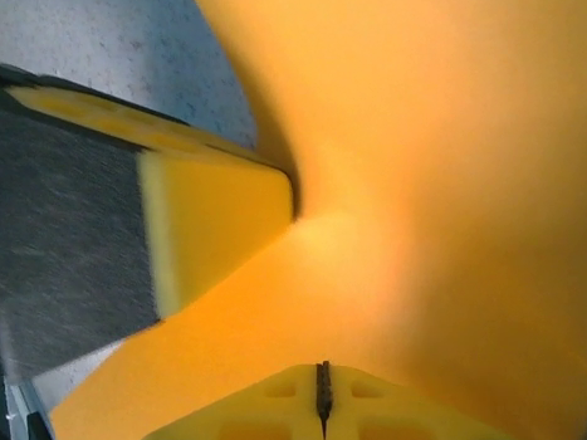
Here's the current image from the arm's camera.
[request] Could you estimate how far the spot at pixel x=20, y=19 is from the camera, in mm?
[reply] 343
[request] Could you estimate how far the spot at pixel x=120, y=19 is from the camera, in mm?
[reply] 201
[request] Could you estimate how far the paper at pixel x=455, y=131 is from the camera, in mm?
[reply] 85
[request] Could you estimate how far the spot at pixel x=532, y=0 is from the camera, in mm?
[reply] 71
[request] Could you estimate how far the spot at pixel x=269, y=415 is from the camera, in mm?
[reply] 71
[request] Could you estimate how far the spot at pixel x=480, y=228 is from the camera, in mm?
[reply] 83
